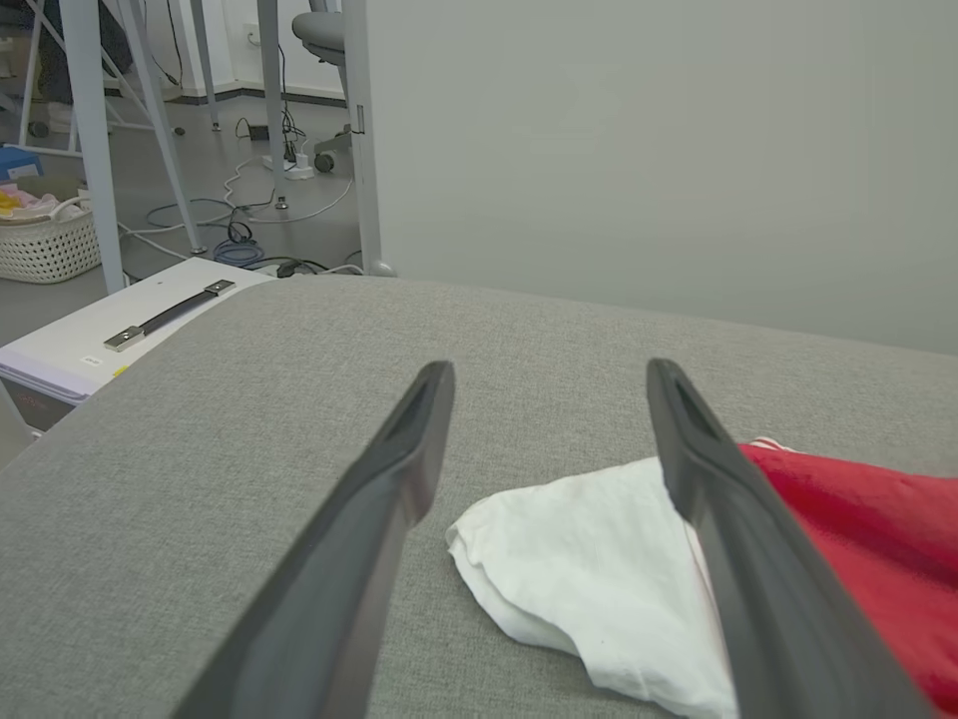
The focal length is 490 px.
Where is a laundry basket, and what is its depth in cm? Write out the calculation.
Pixel: (44, 251)
Opposite edges: (18, 221), (34, 283)
Size in the image = √((34 - 18)² + (283 - 221)²) = 64 px
True size ≈ 13.0 cm
Distance = focal length · true size / size in the image = 490 · 13.0 / 64 = 99.5 cm
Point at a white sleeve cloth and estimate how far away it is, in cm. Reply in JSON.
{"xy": [576, 552], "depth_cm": 21.7}
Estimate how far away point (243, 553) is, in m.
0.214
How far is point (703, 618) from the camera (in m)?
0.196
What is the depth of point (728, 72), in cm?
52.4
